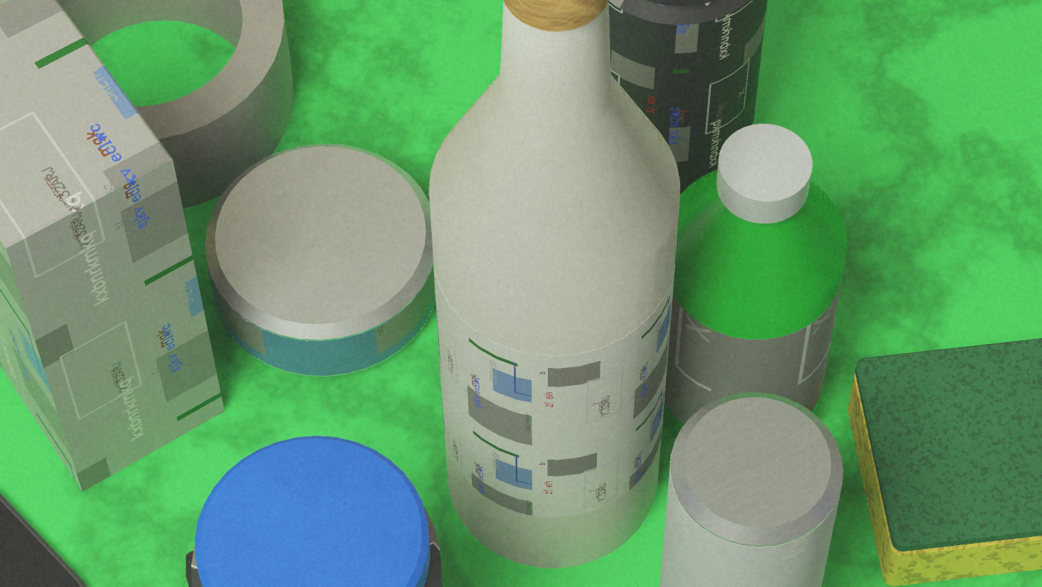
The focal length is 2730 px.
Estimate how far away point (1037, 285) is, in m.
1.022
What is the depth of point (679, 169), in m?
1.000
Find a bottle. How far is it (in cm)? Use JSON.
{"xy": [753, 278], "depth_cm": 88.9}
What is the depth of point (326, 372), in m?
0.997
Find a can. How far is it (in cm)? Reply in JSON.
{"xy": [322, 259], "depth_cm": 98.9}
